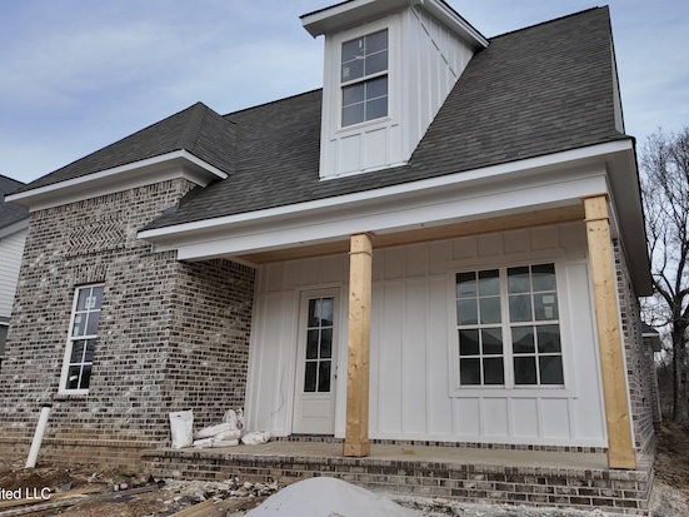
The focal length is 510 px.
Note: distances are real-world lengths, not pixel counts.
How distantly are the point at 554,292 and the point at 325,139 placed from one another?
12.0 feet

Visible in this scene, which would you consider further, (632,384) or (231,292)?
(231,292)

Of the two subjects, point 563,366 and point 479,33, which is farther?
point 479,33

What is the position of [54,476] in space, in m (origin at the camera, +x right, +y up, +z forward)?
(-3.77, -2.83, 6.60)

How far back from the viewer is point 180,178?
803cm

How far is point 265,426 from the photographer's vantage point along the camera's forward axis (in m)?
7.84

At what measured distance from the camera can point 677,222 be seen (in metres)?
19.7

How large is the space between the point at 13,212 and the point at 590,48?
14976mm

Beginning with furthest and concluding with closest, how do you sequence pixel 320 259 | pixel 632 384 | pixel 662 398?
pixel 662 398, pixel 320 259, pixel 632 384

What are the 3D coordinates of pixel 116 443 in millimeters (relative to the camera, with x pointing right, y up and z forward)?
(-3111, -2530, 6942)

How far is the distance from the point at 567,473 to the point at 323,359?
14.1ft

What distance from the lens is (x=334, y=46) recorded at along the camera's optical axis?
752 centimetres

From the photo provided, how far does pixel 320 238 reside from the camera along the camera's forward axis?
21.1 ft

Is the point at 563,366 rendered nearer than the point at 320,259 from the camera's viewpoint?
Yes

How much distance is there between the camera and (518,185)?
5353 millimetres

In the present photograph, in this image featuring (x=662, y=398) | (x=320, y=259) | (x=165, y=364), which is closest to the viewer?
(x=165, y=364)

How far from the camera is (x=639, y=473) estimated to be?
13.0ft

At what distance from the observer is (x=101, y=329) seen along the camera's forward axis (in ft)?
25.5

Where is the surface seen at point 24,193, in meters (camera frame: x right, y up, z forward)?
(-5.69, 1.16, 9.03)

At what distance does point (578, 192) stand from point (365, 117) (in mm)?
3141

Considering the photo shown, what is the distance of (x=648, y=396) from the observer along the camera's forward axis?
33.1 ft

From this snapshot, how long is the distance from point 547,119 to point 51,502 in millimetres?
6696

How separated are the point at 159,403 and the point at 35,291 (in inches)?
143
